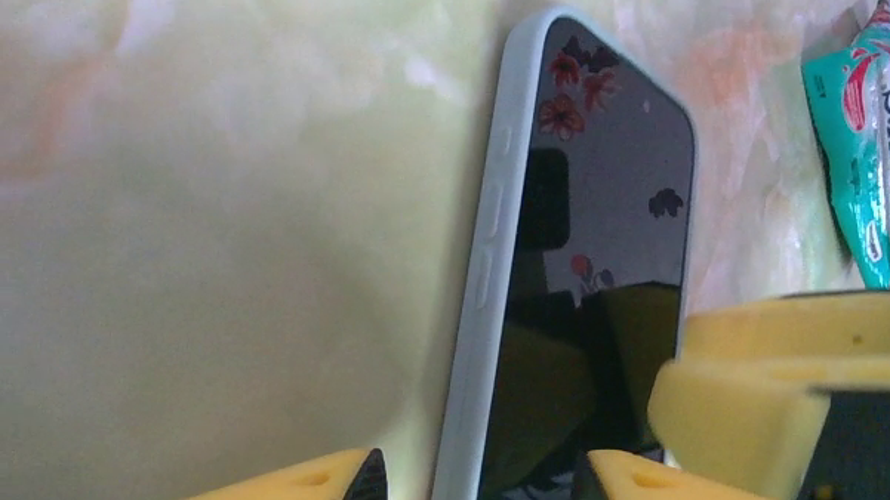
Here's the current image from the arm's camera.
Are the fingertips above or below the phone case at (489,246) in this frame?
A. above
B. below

B

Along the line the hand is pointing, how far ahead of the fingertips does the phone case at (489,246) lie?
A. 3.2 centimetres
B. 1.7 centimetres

A

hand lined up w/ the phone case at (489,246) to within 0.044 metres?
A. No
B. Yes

B

